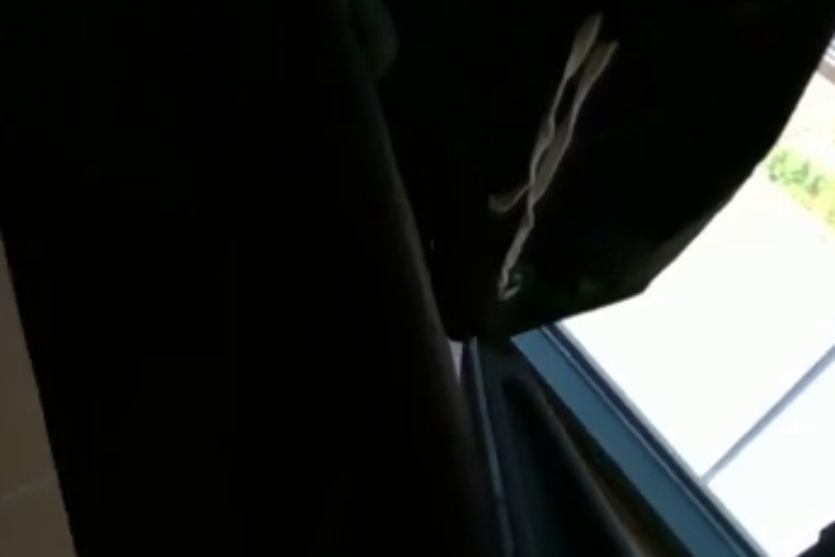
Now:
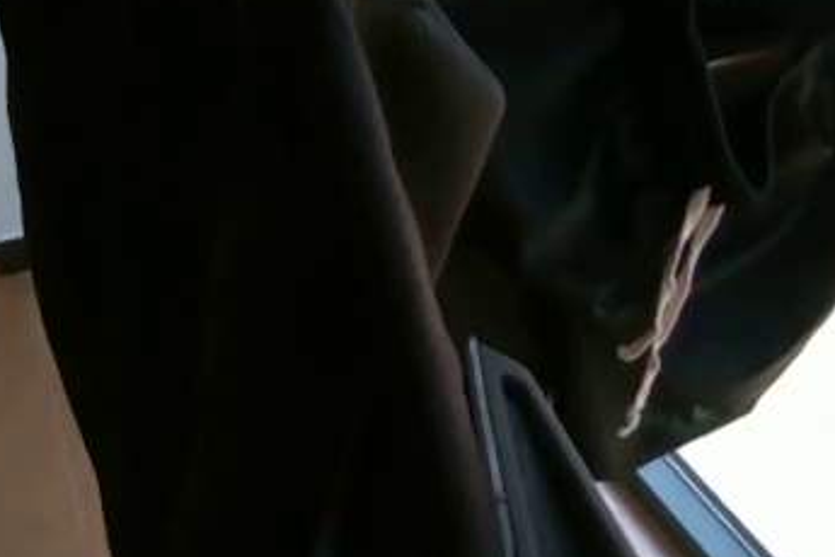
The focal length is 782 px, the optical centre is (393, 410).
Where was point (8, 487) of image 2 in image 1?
out of view
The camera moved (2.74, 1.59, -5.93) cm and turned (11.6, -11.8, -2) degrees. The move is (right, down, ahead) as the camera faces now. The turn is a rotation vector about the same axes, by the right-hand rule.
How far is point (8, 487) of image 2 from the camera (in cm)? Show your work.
Match in image 1: out of view, so can't triangulate
Estimated depth ≈ 139.3 cm
